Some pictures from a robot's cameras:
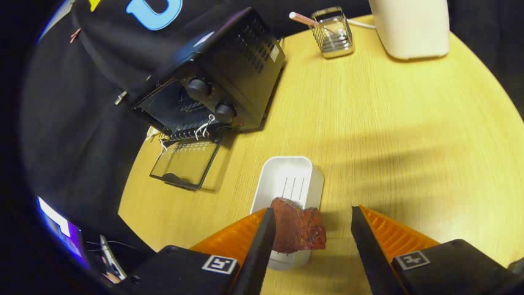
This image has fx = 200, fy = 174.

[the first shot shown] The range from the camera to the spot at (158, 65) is 86.4 cm.
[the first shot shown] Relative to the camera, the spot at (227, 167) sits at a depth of 38.7 cm.
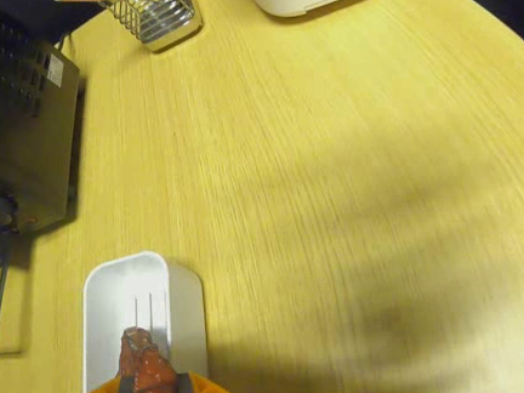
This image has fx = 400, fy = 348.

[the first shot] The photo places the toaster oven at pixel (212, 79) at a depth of 27.7 cm.
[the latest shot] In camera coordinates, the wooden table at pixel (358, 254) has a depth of 23.1 cm.
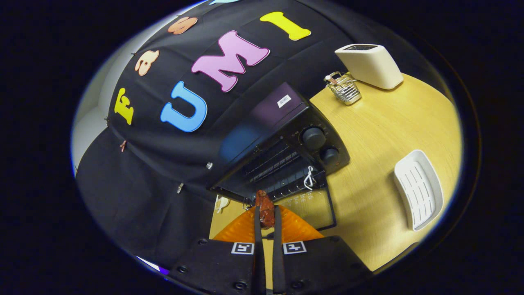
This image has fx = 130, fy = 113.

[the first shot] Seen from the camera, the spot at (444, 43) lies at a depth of 17.4 cm.
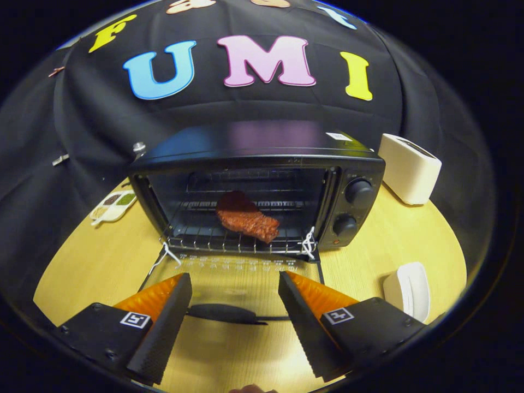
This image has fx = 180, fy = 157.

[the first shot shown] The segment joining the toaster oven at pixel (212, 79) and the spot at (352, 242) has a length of 30.7 cm.
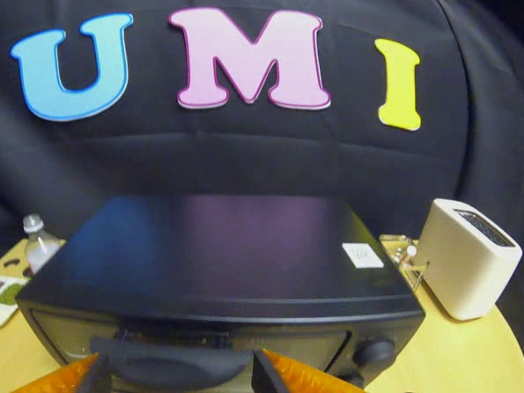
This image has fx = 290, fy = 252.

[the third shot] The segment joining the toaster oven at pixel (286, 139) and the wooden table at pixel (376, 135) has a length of 23.7 cm.
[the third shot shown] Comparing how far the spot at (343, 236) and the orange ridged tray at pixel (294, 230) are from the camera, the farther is the spot at (343, 236).
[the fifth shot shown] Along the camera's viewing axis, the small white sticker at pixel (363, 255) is 24.0 cm out.
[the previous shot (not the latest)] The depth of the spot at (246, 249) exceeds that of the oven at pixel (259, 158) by 7.6 cm.
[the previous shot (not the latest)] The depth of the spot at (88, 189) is 54.9 cm.
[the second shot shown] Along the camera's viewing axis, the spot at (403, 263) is 21.6 cm out.
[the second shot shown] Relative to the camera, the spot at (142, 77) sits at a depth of 41.7 cm.
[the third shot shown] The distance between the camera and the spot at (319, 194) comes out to 29.3 cm.
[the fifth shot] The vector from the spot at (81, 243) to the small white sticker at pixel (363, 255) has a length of 25.2 cm.
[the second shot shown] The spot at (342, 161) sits 26.3 cm from the camera.
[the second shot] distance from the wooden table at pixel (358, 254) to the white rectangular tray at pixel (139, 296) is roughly 14.9 cm
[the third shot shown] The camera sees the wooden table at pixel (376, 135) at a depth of 23.9 cm.
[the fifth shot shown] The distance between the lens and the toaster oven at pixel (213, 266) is 20.5 cm.
